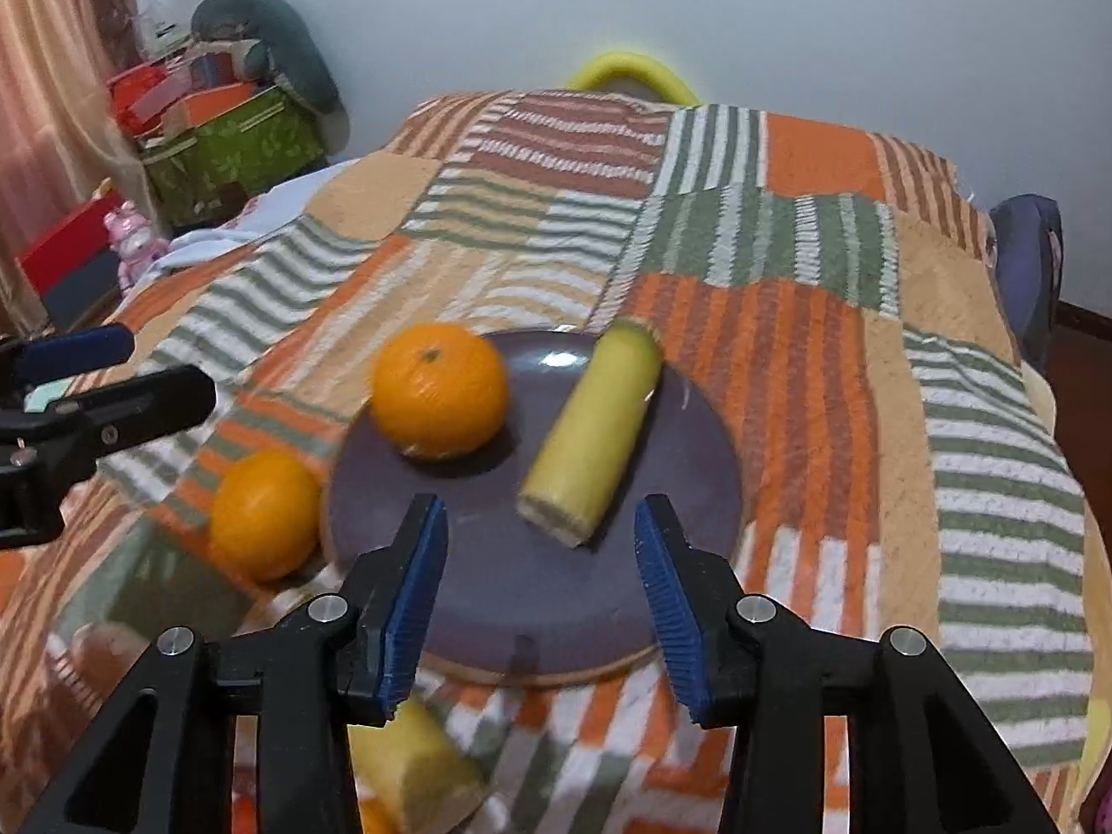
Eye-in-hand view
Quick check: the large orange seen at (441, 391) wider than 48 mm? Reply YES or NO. YES
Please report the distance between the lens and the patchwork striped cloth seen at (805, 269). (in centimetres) 32.3 cm
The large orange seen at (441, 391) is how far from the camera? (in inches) 9.0 in
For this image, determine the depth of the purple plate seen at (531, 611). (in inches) 8.0 in
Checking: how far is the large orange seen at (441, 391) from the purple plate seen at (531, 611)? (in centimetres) 10.2 cm
